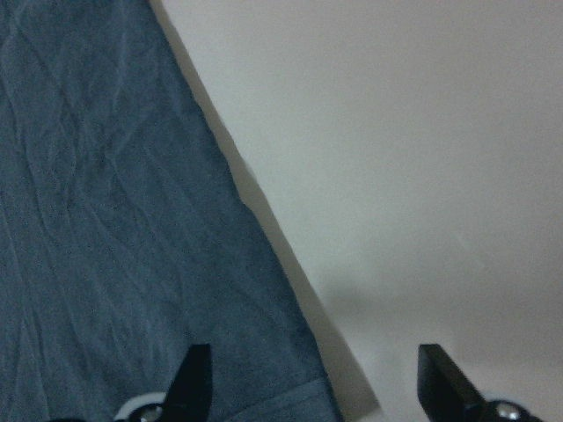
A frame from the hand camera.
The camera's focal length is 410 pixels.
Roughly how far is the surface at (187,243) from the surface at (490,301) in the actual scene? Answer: around 13.8 cm
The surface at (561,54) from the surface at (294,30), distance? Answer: around 12.1 cm
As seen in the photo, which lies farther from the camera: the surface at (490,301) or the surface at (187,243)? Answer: the surface at (187,243)
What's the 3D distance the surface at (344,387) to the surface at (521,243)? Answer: around 8.8 cm
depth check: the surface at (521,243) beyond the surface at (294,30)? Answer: no
